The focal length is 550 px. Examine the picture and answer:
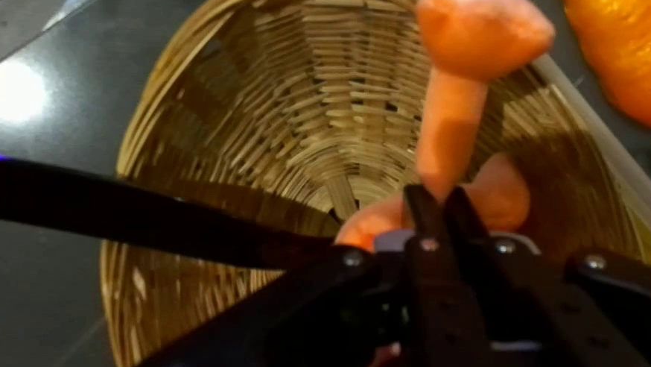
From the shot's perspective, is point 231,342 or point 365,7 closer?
point 231,342

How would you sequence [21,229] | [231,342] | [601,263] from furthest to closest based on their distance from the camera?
1. [21,229]
2. [601,263]
3. [231,342]

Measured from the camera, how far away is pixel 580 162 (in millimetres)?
176

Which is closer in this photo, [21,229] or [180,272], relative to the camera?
[180,272]

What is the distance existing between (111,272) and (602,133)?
0.542 feet

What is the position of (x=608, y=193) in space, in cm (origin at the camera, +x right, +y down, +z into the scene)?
(9.1, 0.3, 17.5)

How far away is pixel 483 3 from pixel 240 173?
11.4 centimetres

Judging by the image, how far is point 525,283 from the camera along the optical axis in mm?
108

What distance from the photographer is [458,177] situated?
0.510 feet

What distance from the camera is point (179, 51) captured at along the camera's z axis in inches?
6.35

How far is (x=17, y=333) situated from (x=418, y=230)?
0.617 feet

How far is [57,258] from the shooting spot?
235 mm

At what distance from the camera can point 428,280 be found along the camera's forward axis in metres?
0.108

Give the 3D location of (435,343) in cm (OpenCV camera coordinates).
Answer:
(1.8, 2.6, 8.8)

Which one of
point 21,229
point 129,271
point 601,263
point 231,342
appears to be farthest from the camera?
point 21,229

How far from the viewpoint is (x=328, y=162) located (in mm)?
219

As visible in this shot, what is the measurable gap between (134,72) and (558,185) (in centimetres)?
17.2

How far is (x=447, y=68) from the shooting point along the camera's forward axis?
0.143 meters

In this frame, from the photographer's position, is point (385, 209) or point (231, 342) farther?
point (385, 209)

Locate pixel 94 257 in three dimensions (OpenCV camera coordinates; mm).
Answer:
(-98, 31, 237)

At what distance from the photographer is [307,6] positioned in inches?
6.55

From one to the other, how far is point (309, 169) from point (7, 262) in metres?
0.133

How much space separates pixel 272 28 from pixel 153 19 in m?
0.080
